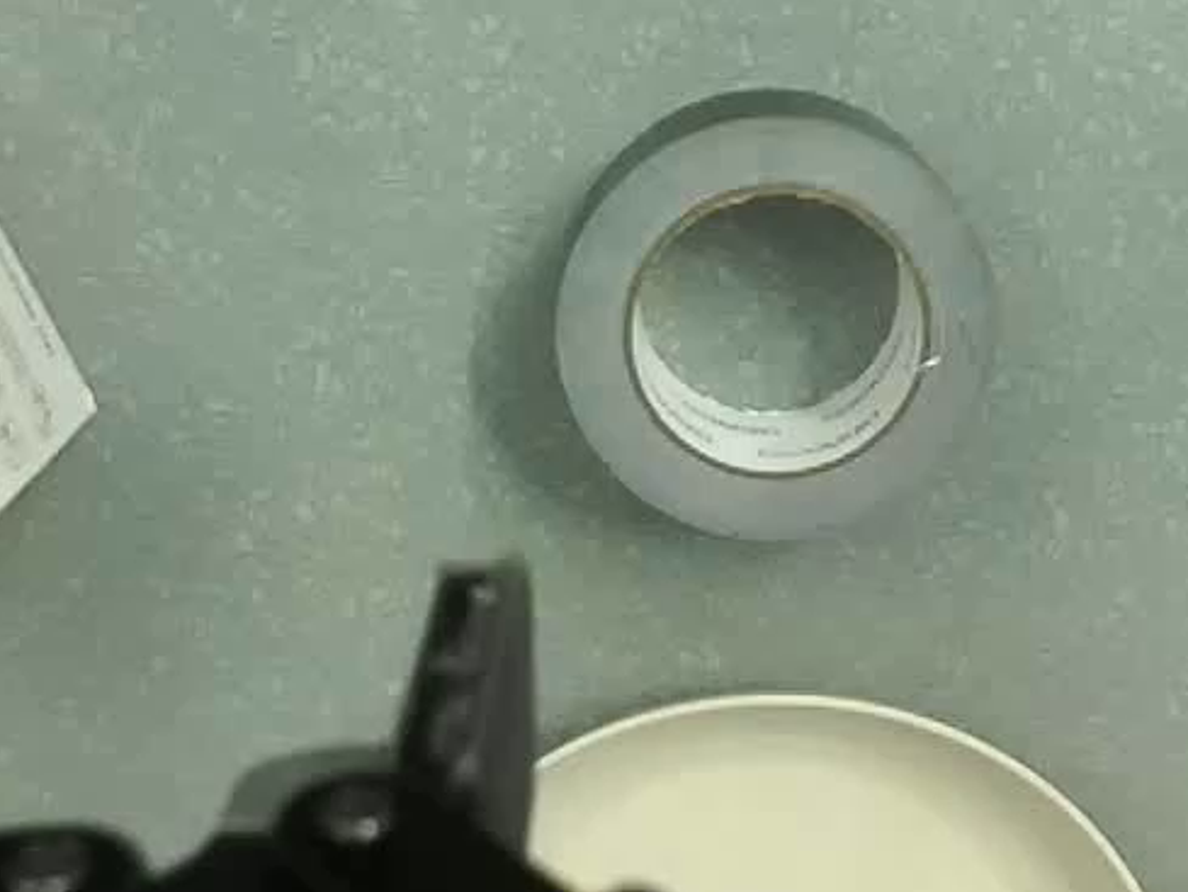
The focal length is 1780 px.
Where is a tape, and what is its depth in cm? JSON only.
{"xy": [754, 472], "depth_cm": 48.8}
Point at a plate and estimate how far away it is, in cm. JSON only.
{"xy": [819, 820], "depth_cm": 57.2}
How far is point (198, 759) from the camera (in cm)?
57.3
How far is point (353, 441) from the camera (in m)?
0.54
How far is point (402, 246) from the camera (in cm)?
52.1
